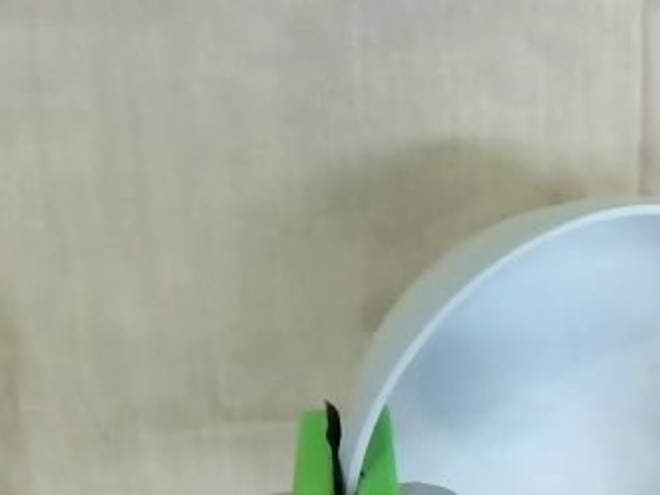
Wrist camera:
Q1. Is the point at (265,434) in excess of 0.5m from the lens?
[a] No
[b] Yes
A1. [a] No

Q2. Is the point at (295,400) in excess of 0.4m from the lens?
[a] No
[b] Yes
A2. [a] No

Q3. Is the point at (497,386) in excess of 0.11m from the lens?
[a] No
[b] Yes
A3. [b] Yes

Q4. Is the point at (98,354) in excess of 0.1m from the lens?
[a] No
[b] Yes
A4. [b] Yes

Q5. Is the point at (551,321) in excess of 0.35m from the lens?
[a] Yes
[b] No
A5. [b] No

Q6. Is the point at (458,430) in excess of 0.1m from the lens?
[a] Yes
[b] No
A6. [a] Yes

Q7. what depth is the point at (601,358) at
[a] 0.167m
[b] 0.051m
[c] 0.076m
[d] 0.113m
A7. [a] 0.167m

